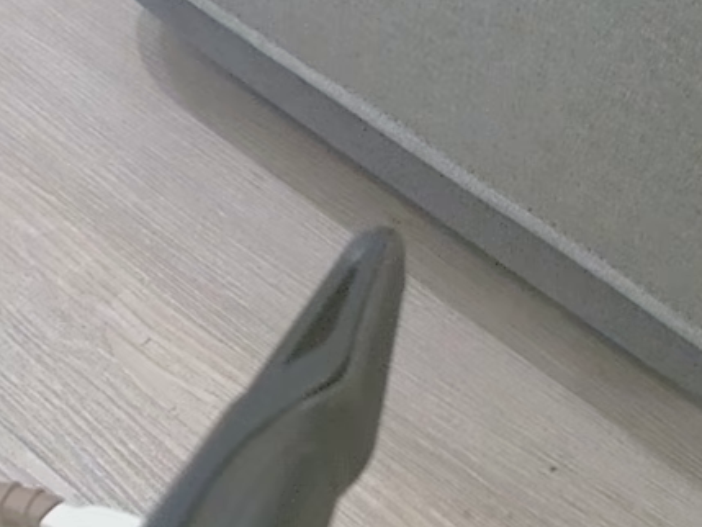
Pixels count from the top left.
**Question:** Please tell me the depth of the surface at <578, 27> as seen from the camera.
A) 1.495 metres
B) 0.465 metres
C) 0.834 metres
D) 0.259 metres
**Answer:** D

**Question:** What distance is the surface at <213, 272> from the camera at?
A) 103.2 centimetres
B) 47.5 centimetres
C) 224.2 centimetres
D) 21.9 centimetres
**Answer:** B

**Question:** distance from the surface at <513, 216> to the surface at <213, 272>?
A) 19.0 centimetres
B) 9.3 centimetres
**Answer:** A

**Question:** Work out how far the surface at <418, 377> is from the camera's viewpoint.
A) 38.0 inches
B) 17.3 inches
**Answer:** B

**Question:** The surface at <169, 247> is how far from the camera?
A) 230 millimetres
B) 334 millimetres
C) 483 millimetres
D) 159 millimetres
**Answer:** C

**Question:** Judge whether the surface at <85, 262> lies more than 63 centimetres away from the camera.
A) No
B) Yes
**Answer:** A

